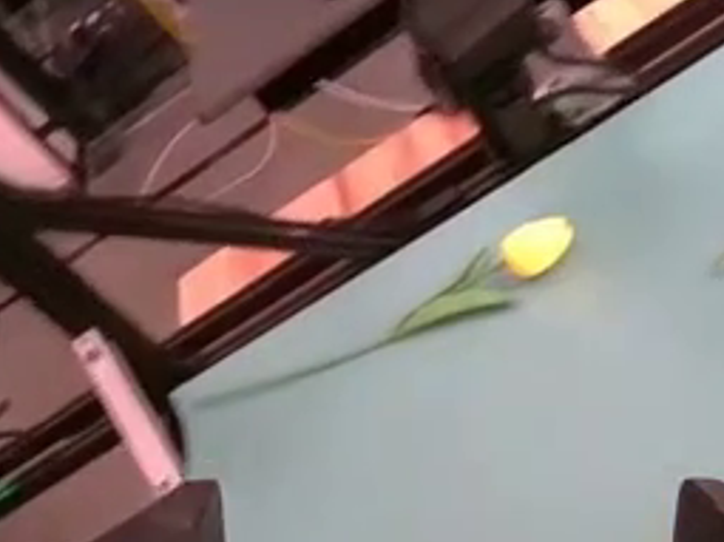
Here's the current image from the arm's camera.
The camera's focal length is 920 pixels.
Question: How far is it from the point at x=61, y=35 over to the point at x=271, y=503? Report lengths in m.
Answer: Around 3.17 metres.

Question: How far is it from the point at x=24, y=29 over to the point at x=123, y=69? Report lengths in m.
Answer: Around 0.37 metres.

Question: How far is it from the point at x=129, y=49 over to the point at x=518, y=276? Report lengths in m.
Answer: Around 3.16 metres.

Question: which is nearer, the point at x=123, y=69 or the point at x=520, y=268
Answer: The point at x=520, y=268.

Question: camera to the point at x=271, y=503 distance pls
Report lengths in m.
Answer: Around 0.64 metres.

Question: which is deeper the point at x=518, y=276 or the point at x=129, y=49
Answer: The point at x=129, y=49.

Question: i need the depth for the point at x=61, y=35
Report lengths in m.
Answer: Around 3.45 metres.

